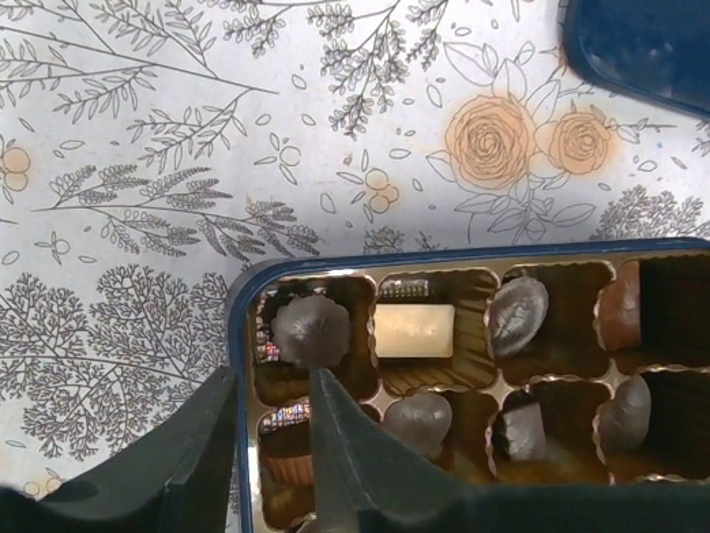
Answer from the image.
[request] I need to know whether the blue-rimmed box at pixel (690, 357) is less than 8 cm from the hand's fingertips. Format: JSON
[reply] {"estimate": false}
